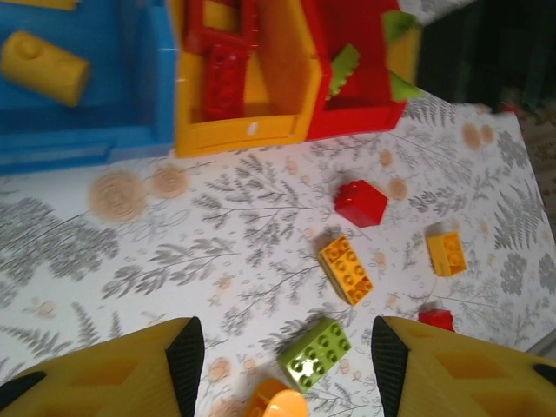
What is the separation between the fingertips and the green brick, in cm? -> 22.1 cm
How far forward along the approach axis does the blue container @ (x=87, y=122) sit relative to the gripper's fingertips, in cm? -> 19.5 cm
What side-to-side motion aligns the claw with the blue container, in cm? -> left by 15.4 cm
Along the gripper frame's vertical axis, how far is the blue container from where the gripper points, in cm? -> up by 1.9 cm
